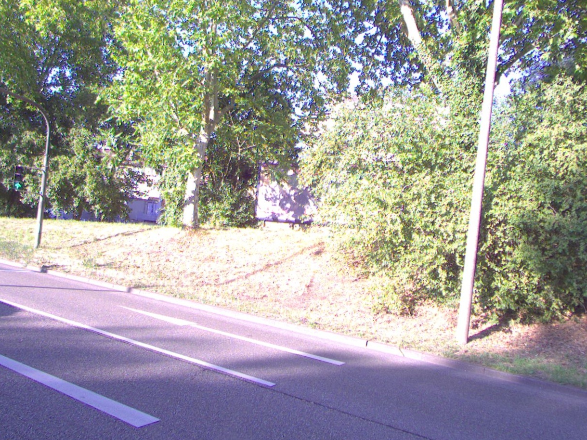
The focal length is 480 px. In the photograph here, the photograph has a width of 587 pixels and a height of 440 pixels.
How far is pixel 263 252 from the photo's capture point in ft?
53.5

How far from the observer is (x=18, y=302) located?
8.30 meters

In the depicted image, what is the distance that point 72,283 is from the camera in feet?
40.0

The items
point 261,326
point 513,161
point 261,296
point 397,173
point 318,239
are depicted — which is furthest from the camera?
point 318,239

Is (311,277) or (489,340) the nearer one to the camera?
(489,340)

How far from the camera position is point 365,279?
13.4 m

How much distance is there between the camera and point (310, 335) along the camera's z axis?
923 cm

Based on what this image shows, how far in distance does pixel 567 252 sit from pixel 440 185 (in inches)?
111

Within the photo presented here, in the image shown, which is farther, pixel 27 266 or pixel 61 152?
pixel 61 152

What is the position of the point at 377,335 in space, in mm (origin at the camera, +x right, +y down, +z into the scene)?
(1608, 2157, 9134)

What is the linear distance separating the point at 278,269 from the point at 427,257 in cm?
591

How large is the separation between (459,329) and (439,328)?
0.42 meters

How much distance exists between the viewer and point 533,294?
9.94 metres

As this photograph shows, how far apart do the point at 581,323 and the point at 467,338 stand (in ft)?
10.5

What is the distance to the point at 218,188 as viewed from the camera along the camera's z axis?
80.1ft

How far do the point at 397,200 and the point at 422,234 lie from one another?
1258 millimetres

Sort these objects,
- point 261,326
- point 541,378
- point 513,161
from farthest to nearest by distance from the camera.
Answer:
point 513,161 > point 261,326 > point 541,378

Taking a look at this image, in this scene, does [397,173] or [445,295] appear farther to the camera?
[397,173]

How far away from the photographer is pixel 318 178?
14.0 meters

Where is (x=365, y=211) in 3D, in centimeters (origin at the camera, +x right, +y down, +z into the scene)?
(169, -18, 1140)

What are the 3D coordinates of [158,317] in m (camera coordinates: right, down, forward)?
(-2.56, 1.77, 8.77)

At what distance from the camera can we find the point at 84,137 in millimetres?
31375

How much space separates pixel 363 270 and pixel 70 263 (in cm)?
911
